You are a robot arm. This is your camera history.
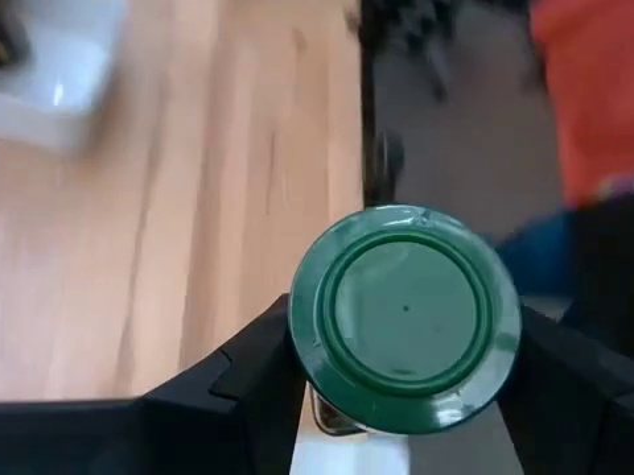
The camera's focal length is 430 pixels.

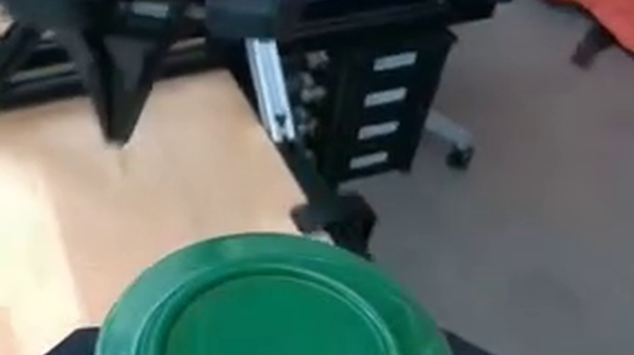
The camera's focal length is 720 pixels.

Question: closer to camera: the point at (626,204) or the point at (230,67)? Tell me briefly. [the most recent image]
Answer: Pretty sure it's the point at (230,67).

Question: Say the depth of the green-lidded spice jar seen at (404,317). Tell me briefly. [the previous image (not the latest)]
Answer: I'd estimate 78 millimeters.

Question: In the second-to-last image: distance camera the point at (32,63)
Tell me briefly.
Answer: Depth: 402 millimeters.

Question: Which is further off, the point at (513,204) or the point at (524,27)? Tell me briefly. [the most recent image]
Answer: The point at (524,27).

